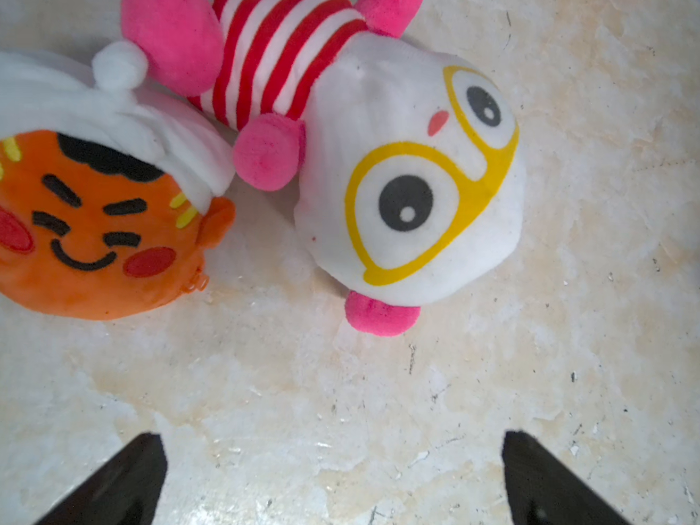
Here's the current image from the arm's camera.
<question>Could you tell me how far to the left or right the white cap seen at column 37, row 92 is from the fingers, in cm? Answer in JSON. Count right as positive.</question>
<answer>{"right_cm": -10.0}</answer>
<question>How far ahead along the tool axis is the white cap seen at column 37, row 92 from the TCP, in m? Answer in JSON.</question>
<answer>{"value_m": 0.065}</answer>
